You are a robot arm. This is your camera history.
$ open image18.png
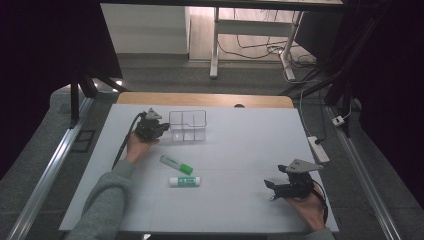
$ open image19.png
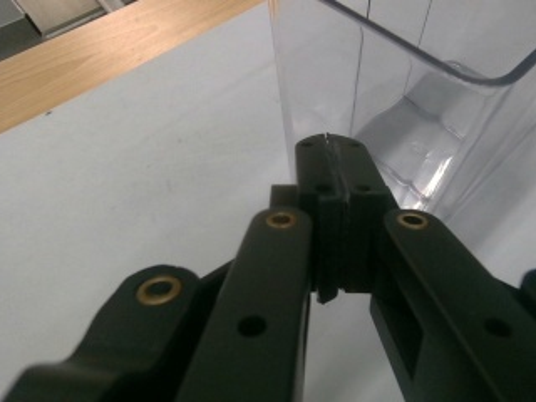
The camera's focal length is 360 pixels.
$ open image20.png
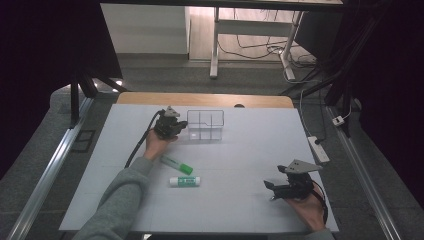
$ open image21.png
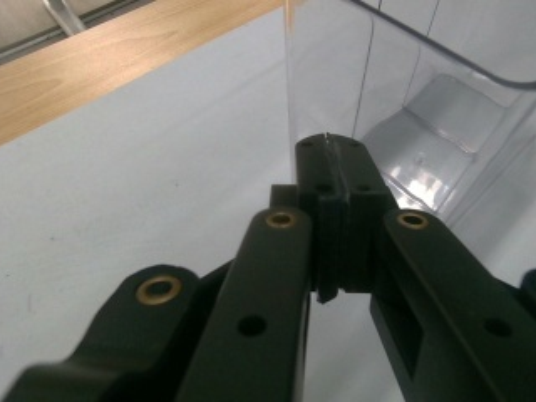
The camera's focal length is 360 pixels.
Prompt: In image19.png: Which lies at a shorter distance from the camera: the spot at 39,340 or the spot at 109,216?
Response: The spot at 39,340.

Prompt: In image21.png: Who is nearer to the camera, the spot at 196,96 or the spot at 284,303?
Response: The spot at 284,303.

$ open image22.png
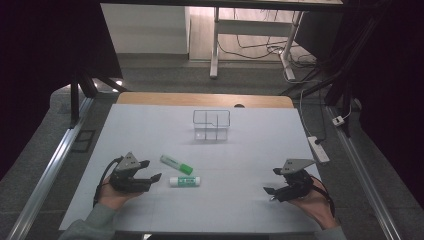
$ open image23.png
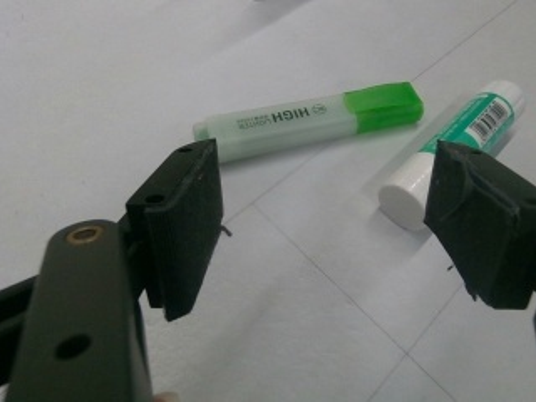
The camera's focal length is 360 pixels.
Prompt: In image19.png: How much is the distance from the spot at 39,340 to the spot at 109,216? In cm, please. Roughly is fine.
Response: 6 centimeters.

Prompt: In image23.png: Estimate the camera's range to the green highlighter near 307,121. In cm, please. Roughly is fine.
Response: 18 centimeters.

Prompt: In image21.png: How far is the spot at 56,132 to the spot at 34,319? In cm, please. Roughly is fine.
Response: 10 centimeters.

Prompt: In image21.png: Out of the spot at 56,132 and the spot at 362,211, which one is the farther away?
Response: The spot at 56,132.

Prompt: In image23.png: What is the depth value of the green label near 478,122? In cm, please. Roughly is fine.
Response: 16 centimeters.

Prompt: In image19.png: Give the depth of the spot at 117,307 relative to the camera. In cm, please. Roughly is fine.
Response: 6 centimeters.

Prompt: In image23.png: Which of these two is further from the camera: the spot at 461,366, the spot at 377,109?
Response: The spot at 377,109.

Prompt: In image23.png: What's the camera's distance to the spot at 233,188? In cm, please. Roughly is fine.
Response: 18 centimeters.

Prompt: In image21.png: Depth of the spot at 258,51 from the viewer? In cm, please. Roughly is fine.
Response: 22 centimeters.

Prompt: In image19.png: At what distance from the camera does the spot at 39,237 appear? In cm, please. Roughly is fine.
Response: 17 centimeters.

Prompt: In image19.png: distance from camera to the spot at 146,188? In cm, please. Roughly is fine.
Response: 18 centimeters.

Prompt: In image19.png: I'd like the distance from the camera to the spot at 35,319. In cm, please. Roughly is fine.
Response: 15 centimeters.

